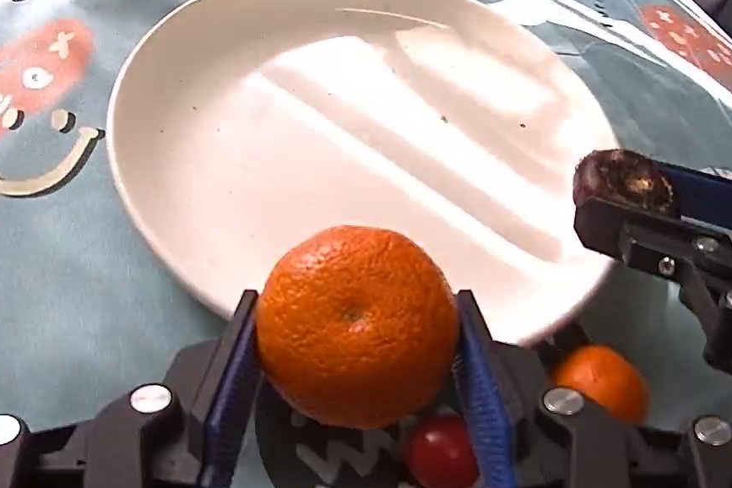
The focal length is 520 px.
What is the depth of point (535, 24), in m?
0.378
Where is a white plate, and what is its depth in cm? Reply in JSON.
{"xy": [292, 104], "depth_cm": 27.3}
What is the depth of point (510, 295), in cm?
21.5
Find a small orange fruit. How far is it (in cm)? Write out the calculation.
Pixel: (357, 313)
Opposite edges: (256, 327), (458, 327)
Size in the image = 458 - 256 = 202 px
Actual size ~ 4.1 cm
Distance from the camera = focal length * actual size / size in the image = 520 * 4.1 / 202 = 10.6 cm
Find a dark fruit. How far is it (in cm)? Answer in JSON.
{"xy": [437, 451], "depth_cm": 15.9}
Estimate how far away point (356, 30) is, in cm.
32.1
